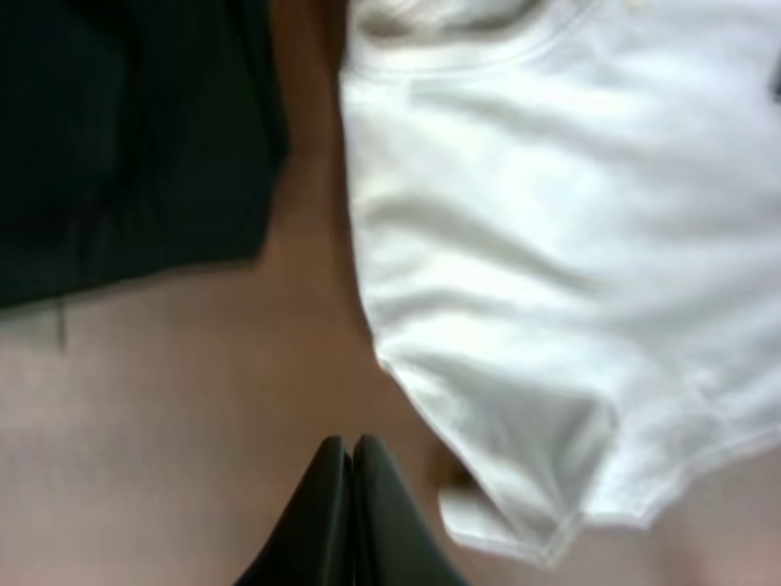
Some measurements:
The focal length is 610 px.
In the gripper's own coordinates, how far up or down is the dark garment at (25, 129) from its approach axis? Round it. Up: 4 centimetres.
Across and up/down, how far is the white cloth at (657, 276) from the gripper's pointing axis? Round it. Right: 14 centimetres; down: 6 centimetres.
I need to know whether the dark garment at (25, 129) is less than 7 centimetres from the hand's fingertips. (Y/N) N.
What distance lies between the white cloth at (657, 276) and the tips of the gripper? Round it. 23 centimetres.
